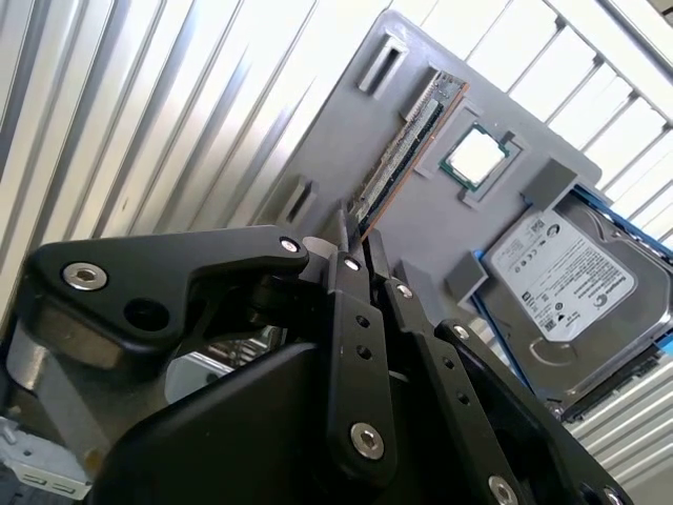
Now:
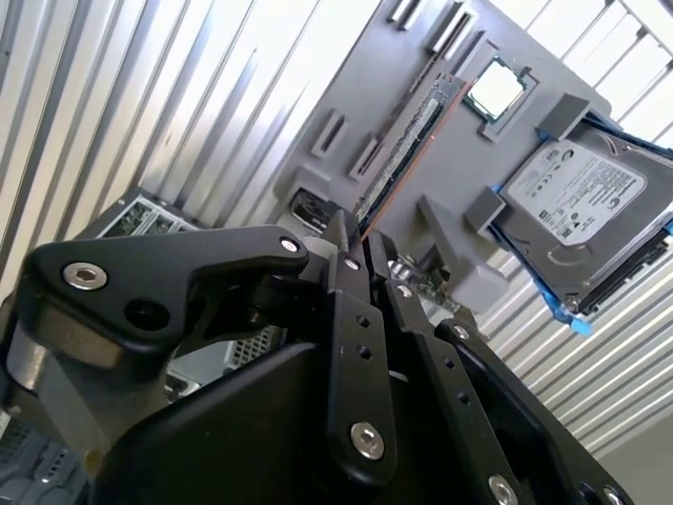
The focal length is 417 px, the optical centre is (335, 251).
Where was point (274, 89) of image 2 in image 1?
[237, 155]
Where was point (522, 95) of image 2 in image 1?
[504, 162]
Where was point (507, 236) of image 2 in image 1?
[489, 312]
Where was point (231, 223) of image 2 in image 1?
hidden
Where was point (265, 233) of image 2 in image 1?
on the gripper
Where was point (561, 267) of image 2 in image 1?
[543, 365]
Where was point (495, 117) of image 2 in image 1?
[476, 185]
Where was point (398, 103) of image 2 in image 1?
[370, 169]
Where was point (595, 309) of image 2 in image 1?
[580, 419]
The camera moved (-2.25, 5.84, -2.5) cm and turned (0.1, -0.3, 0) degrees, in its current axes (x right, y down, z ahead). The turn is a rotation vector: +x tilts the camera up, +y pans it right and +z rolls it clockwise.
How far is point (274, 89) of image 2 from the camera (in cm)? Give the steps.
In image 1: (237, 155)
Lens distortion: small
With the camera's turn undone = (237, 155) rotated by (-0.1, 0.3, 0) degrees = (239, 156)
Disparity in y = 156 - 89 = 67 px
Pixels from centre = 156 - 251 = -95 px
Depth = (focal length * move down - pixels from centre * move ahead) / disparity = (417 * 5.84 - (-95) * (-2.5)) / 67 = (2435.28 - 237.5) / 67 = 2197.78 / 67 = 32.8 cm
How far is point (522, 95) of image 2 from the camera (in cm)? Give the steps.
In image 1: (504, 162)
Lens distortion: small
With the camera's turn undone = (504, 162) rotated by (-0.1, 0.3, 0) degrees = (506, 163)
Disparity in y = 163 - 95 = 68 px
Pixels from centre = 163 - 251 = -88 px
Depth = (focal length * move down - pixels from centre * move ahead) / disparity = (417 * 5.84 - (-88) * (-2.5)) / 68 = (2435.28 - 220) / 68 = 2215.28 / 68 = 32.6 cm
